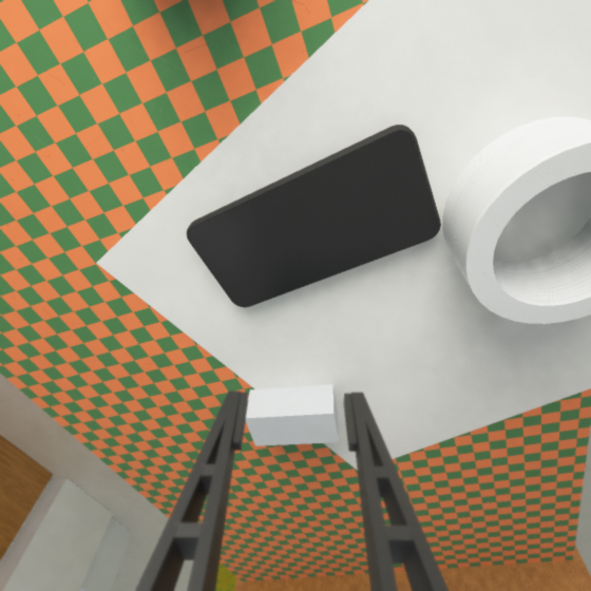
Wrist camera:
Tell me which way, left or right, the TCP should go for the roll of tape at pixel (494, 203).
Right
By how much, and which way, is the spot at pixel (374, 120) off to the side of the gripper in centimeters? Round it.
Right: 4 centimeters
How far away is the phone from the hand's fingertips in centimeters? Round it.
14 centimeters
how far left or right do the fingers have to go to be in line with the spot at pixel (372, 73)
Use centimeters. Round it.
Right: 4 centimeters
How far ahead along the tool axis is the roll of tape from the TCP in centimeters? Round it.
9 centimeters
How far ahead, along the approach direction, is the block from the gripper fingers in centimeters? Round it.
12 centimeters
